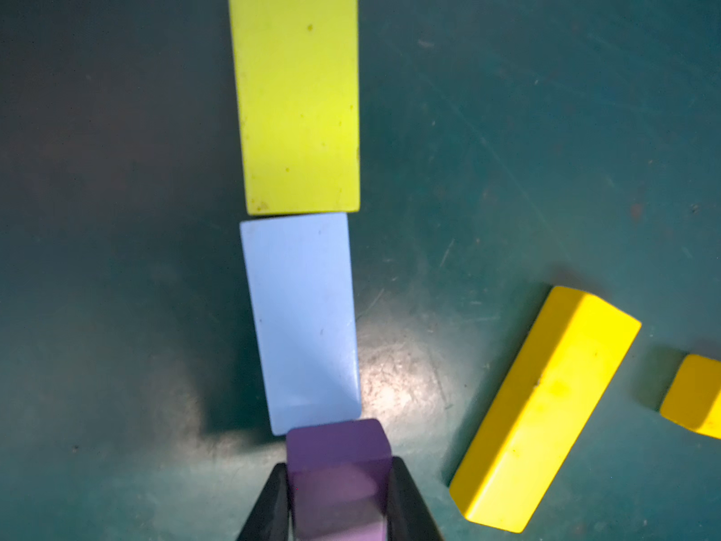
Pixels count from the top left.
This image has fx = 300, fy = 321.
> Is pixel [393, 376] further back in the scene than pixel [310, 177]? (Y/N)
Y
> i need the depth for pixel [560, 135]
about 110 mm
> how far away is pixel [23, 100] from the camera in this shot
about 70 mm
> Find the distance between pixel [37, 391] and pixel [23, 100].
about 75 mm
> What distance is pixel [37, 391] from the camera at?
about 81 mm
